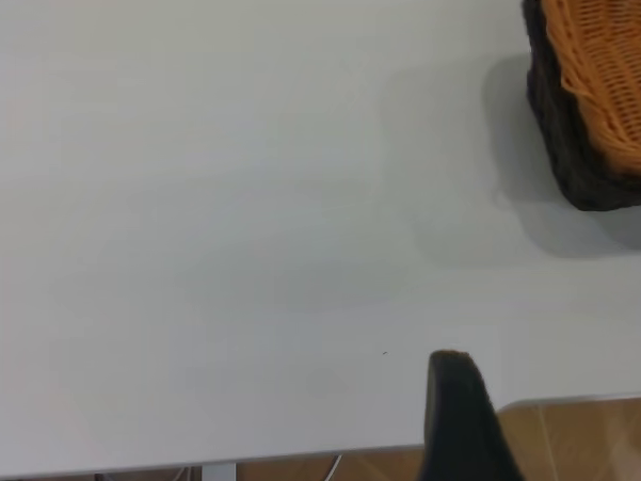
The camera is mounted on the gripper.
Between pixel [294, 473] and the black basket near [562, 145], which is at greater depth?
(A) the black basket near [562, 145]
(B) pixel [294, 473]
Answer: B
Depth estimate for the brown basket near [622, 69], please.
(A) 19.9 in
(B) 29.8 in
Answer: A
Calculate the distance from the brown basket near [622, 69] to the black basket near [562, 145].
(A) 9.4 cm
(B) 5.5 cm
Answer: A
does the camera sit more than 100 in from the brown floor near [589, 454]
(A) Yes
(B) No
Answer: B
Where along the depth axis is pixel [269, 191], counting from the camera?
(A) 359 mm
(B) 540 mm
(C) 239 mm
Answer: B
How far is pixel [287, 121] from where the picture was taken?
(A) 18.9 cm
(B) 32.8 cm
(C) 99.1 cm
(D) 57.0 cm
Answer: D
